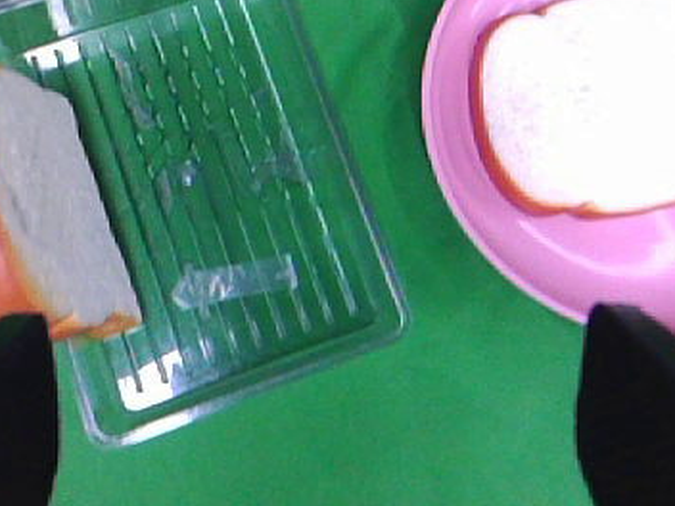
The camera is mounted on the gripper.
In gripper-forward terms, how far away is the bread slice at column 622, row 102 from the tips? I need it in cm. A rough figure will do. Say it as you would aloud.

Thirty centimetres.

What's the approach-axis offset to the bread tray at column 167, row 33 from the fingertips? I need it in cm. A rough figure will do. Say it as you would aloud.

Thirty-three centimetres.

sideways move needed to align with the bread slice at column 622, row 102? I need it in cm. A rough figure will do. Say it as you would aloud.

Fourteen centimetres to the right.

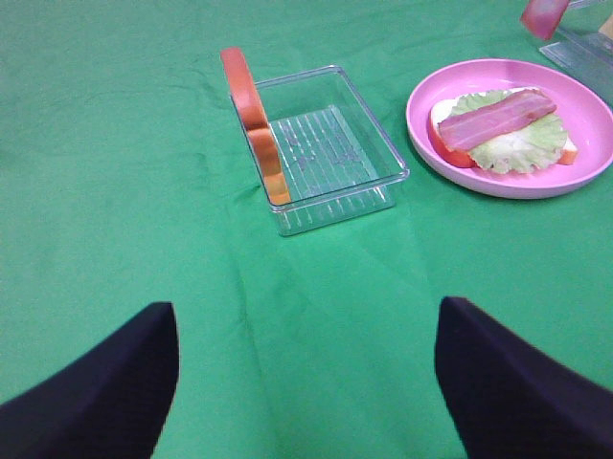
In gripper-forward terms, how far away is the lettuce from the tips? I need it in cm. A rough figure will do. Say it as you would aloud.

Thirty-six centimetres.

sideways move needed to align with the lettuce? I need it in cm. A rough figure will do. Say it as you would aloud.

Twenty-two centimetres to the right.

